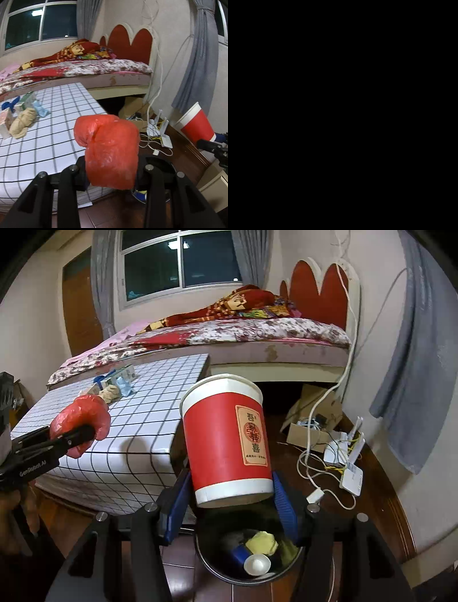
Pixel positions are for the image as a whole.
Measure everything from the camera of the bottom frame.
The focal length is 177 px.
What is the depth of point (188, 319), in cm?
138.9
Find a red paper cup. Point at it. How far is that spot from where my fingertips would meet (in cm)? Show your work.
Where the fingertips would meet: pixel (232, 475), depth ~ 12.9 cm
Red paper cup: pixel (229, 442), depth ~ 10.1 cm
Ahead = object depth - fingertip depth = 10.1 - 12.9 = -2.8 cm
Right of the fingertips ~ -0.2 cm
Down from the fingertips ~ -2.8 cm
Distance = sqrt(ahead**2 + right**2 + down**2) = sqrt((-2.8)**2 + (-0.2)**2 + (-2.8)**2) = 4.0 cm
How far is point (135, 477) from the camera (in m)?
0.259
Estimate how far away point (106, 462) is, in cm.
24.1
